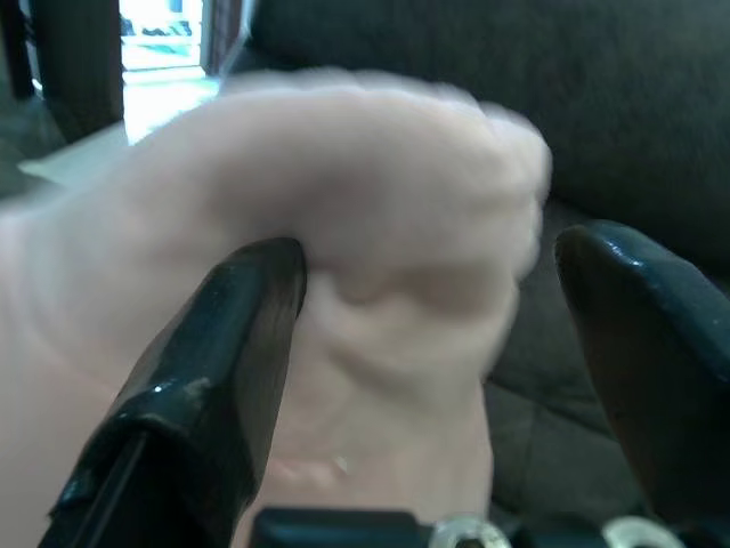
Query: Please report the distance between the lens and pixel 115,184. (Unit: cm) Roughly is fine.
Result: About 10 centimeters from the camera.
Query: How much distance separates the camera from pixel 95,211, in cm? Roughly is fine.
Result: Close to 10 centimeters.
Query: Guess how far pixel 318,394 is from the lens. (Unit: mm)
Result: It's 107 millimeters away.
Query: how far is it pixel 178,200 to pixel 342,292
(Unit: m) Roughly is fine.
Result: It comes to 0.04 meters.
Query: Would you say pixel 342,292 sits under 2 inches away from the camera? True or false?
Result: False.
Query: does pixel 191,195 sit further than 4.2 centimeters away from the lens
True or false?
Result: True.
